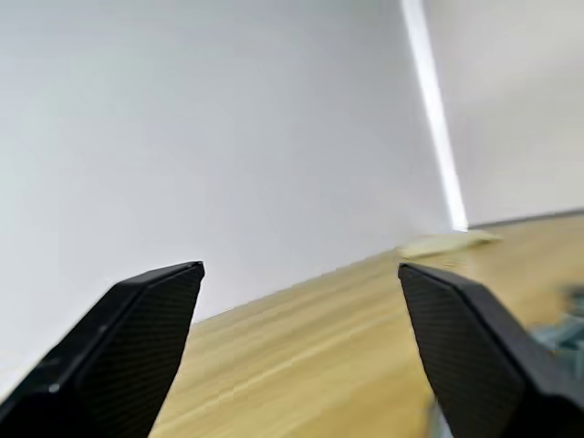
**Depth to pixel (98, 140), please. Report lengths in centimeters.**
Roughly 55.8 cm

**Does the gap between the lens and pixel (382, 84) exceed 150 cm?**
Nope

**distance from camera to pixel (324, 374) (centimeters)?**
Roughly 28.5 cm

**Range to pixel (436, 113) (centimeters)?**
Roughly 86.4 cm

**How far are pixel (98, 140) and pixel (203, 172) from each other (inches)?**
Roughly 8.2 in

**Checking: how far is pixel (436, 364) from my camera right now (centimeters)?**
Roughly 7.7 cm

